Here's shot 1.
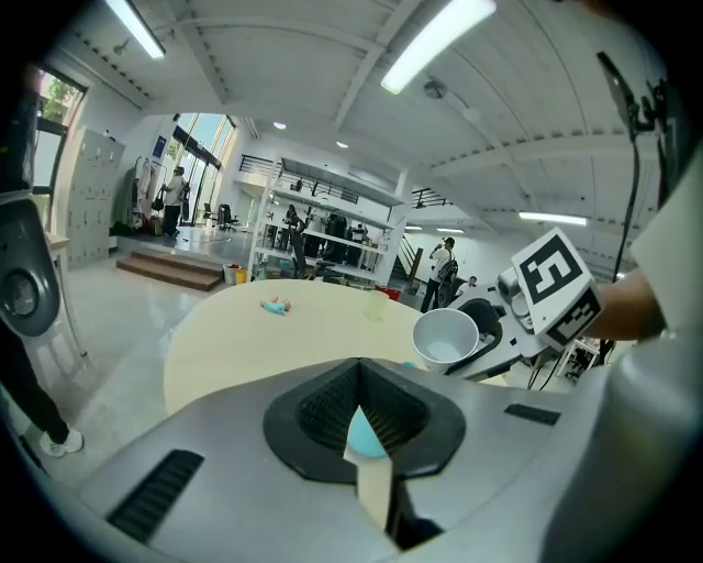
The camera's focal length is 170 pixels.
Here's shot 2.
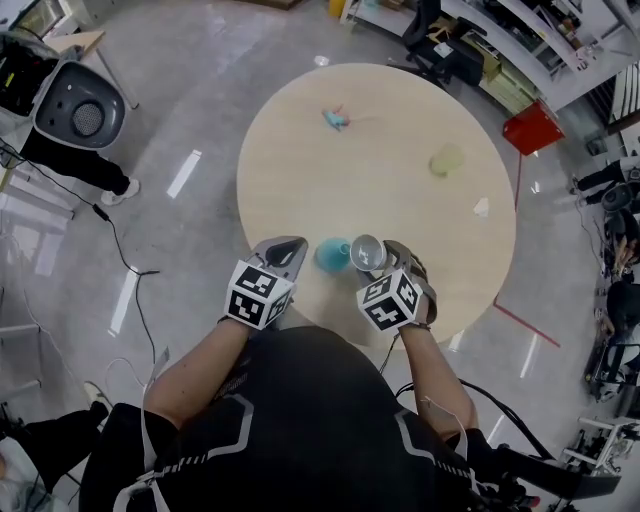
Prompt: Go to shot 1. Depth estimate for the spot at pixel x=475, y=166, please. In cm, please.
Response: 187 cm

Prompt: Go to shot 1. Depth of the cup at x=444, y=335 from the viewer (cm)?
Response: 20 cm

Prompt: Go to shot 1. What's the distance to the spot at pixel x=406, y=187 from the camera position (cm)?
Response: 270 cm

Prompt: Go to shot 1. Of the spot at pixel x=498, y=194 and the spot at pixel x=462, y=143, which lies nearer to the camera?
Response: the spot at pixel x=462, y=143

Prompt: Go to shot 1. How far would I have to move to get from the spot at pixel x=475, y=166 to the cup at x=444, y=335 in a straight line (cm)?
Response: 295 cm

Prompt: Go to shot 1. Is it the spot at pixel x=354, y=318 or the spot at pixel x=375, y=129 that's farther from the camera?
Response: the spot at pixel x=375, y=129

